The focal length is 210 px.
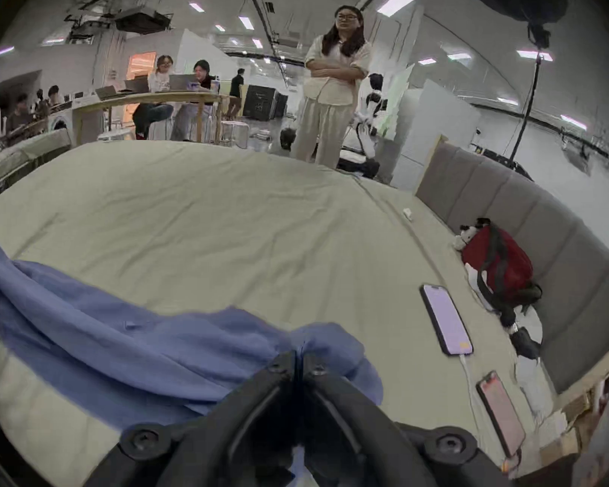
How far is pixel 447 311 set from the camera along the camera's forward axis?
1.104 ft

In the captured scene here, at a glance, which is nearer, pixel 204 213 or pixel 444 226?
pixel 204 213

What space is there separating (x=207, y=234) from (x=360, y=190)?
24.35 inches

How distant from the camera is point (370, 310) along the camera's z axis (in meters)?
0.30

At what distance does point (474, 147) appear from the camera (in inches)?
126.51

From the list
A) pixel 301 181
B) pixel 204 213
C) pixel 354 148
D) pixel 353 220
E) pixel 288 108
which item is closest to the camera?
pixel 204 213

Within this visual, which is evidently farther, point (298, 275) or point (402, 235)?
point (402, 235)

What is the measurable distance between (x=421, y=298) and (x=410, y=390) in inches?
7.69

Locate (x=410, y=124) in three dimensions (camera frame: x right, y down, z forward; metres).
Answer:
(1.444, -1.657, 2.449)

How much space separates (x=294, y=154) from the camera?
1.49 m

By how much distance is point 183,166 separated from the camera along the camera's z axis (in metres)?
0.59

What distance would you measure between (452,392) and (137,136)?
120.67 inches

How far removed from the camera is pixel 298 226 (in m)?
0.45

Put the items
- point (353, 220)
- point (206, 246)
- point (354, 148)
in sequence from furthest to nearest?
point (354, 148) > point (353, 220) > point (206, 246)

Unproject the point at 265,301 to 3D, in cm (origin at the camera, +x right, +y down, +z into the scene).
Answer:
(-5.1, 7.5, 26.9)

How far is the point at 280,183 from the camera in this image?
0.64m

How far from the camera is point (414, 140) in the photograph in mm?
2512

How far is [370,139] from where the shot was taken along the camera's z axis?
8.727ft

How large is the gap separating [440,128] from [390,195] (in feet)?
8.26

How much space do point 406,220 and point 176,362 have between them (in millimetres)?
711

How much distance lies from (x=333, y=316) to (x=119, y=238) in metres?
0.37

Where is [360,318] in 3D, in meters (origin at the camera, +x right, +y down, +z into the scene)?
(0.081, 0.106, 0.287)

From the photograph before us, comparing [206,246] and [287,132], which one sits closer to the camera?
[206,246]
